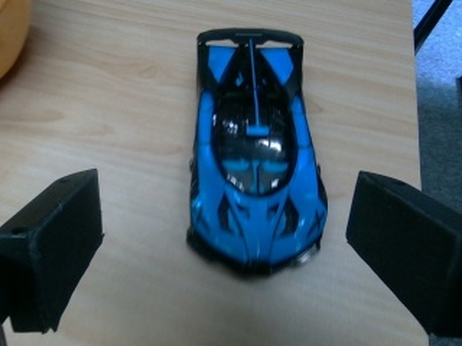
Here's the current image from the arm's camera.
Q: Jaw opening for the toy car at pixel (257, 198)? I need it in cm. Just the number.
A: 6.2
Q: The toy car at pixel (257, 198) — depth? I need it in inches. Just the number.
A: 5.8
